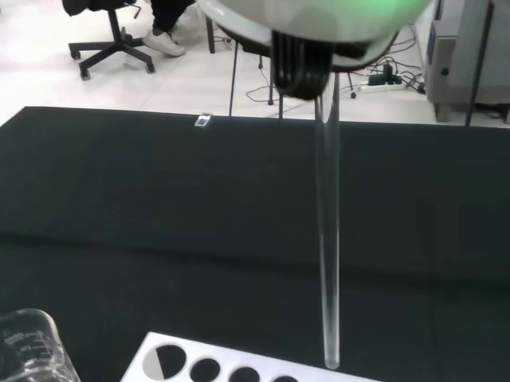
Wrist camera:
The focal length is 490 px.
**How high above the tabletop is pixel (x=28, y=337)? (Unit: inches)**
Its height is 2.6 inches.

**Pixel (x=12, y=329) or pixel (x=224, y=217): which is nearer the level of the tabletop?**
Pixel (x=224, y=217) is lower.

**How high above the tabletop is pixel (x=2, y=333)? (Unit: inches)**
Its height is 3.1 inches.

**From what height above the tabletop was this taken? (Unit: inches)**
The camera is at 15.4 inches.

